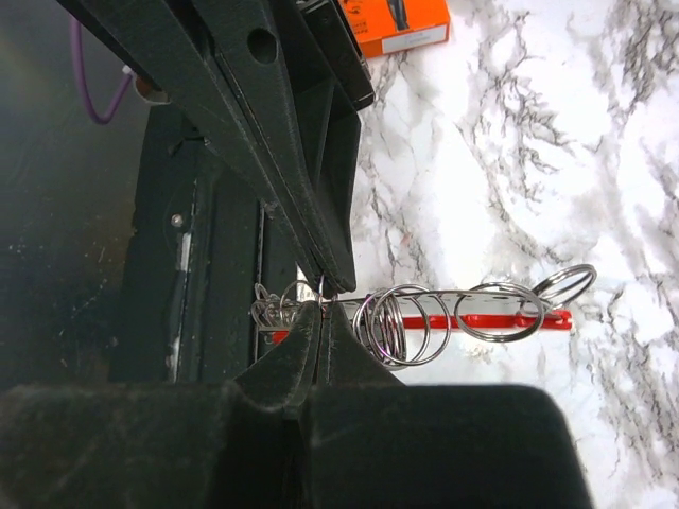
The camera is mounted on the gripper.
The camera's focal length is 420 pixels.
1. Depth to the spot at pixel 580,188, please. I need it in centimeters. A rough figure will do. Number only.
33
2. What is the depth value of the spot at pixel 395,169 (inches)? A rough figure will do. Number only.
14
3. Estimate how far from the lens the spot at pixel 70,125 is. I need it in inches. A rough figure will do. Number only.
18
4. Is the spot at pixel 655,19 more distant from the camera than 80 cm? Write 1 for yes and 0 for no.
0
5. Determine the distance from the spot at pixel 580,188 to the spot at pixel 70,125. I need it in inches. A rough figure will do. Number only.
20
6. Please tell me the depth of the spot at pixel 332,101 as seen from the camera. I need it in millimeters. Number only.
168
